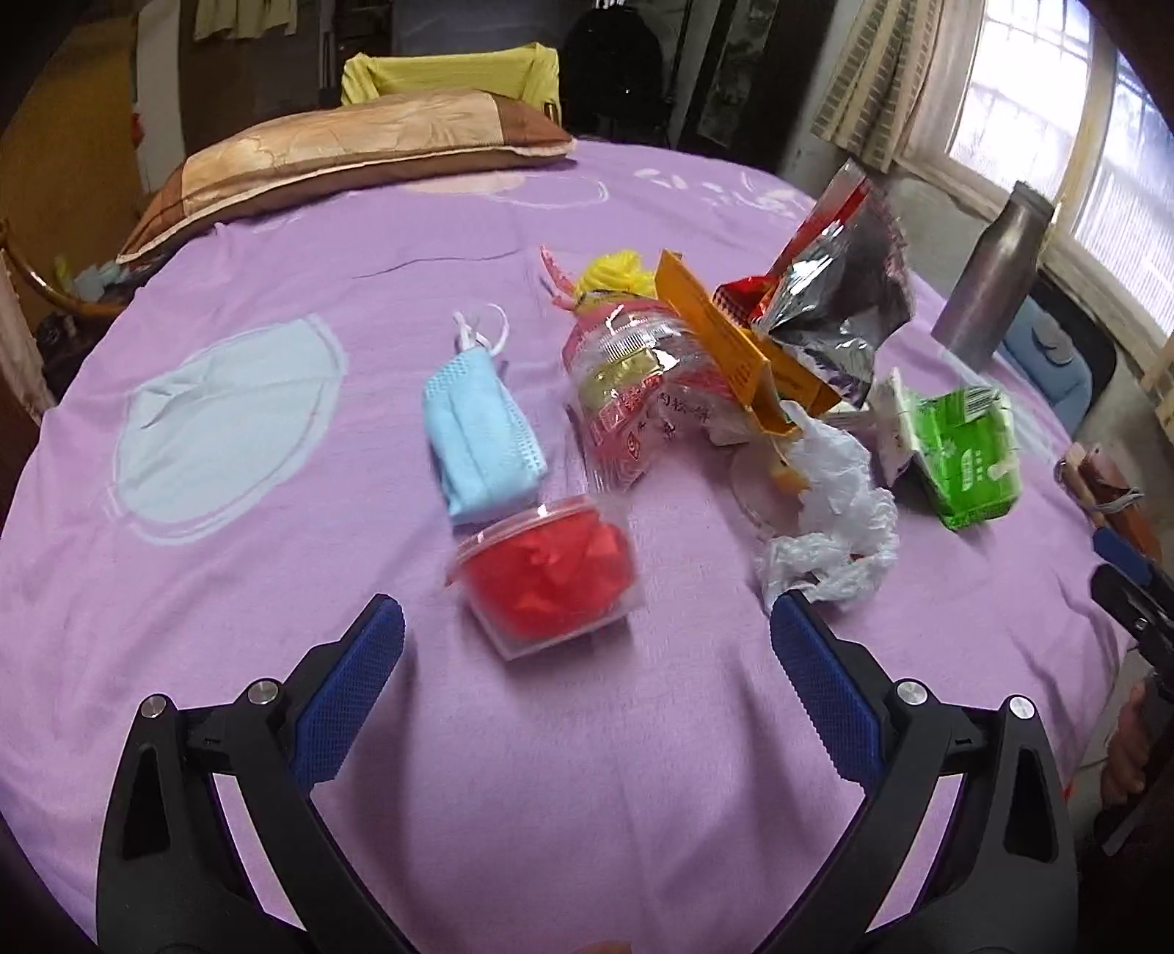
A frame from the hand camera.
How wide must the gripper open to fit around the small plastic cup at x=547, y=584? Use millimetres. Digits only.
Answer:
46
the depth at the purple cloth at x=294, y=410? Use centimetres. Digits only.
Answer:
18.2
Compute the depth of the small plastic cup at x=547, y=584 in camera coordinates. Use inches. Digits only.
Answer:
4.0
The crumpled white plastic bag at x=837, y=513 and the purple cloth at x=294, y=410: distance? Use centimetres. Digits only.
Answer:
23.2
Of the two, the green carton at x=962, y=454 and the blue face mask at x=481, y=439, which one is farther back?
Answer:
green carton
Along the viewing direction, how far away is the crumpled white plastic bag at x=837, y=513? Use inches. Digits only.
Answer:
5.2
